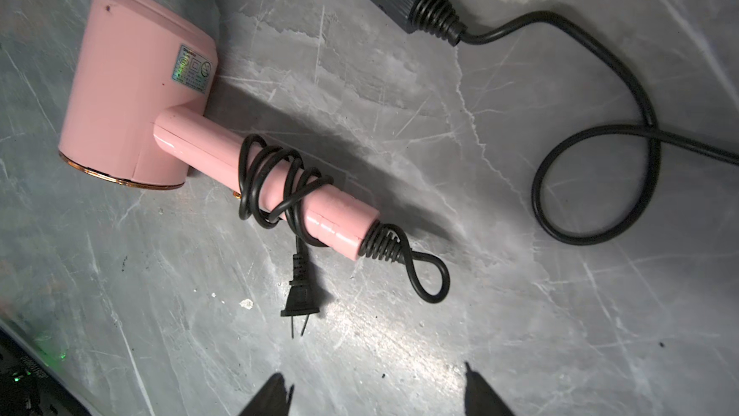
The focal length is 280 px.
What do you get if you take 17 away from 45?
Taking 17 away from 45 leaves 28.
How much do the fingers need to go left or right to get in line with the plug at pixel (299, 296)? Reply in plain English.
The TCP must translate sideways to align with the plug at pixel (299, 296), by 5.2 centimeters left.
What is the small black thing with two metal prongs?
An electrical plug
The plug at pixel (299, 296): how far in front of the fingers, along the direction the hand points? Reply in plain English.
Along where the gripper points, the separation between its tips and the plug at pixel (299, 296) is 10.6 centimeters.
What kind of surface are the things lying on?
They are on a gray, marble-patterned surface with pale veins.
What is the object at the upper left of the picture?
It is a hair dryer.
